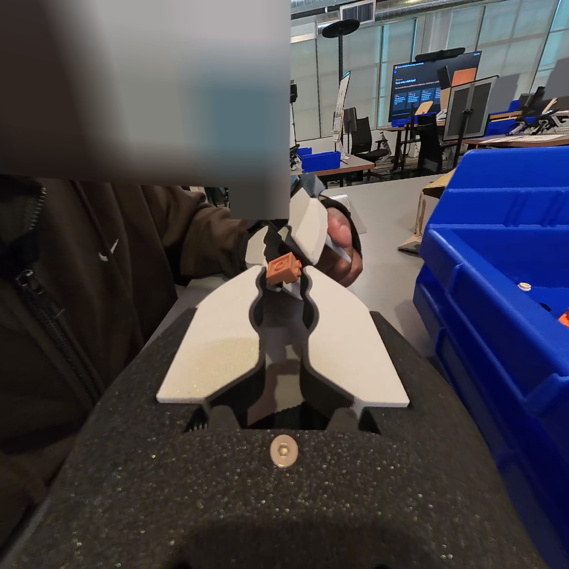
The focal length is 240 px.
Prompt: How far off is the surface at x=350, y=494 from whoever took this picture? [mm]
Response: 44 mm

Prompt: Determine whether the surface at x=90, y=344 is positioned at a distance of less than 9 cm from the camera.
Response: no

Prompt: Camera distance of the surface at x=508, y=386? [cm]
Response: 9.8 cm

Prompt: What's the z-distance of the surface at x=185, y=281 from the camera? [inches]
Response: 15.3 in

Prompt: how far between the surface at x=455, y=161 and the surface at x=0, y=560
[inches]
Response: 96.7 in

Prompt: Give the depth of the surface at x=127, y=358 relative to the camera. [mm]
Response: 245 mm

